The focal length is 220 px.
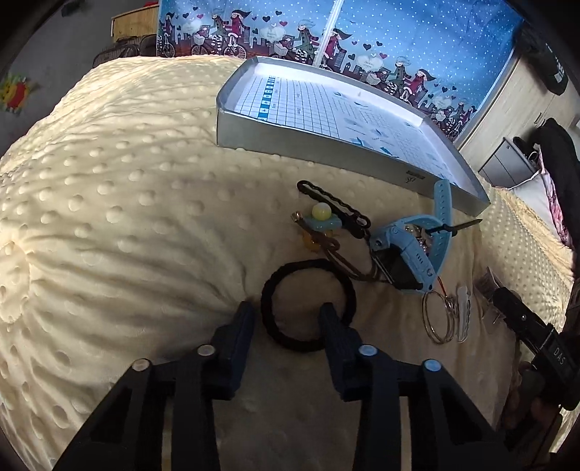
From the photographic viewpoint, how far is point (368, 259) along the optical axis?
146 mm

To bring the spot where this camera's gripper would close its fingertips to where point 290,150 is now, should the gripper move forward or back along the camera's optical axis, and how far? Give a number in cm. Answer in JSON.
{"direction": "forward", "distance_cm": 3.4}

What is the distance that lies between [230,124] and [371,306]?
0.16m

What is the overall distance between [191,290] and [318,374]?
0.243 feet

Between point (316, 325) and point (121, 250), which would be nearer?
point (121, 250)

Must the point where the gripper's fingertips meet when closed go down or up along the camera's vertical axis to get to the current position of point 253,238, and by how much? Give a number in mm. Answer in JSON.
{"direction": "up", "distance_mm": 43}

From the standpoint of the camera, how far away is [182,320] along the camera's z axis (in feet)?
0.28

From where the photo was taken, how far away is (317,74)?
11.16 inches

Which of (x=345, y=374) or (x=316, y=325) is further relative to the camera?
(x=316, y=325)

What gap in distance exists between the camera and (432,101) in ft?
2.04

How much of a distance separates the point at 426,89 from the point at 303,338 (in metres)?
1.01

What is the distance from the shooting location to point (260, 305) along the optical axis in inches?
4.19

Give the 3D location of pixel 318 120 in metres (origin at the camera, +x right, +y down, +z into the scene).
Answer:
(0.037, -0.150, 0.220)

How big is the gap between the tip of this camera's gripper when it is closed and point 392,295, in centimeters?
7.3

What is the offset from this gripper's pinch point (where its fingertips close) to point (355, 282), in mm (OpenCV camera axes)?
(43, -16, 4)

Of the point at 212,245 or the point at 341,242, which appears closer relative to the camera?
the point at 212,245

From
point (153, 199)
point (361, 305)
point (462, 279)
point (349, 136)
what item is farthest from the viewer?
point (349, 136)

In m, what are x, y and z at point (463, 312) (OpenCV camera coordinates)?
(0.158, 0.053, 0.148)

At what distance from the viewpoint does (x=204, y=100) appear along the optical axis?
0.595 ft

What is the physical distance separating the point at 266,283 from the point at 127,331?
72 millimetres

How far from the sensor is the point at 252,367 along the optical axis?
91 mm

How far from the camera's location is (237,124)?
0.14 m

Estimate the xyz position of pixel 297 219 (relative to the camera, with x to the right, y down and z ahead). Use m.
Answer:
(0.006, -0.019, 0.129)

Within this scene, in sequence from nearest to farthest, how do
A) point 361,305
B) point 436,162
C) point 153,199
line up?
point 153,199 → point 361,305 → point 436,162

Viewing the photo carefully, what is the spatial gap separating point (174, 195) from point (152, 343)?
0.269 feet

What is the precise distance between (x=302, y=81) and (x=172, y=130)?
0.26 metres

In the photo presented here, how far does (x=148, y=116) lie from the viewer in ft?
0.46
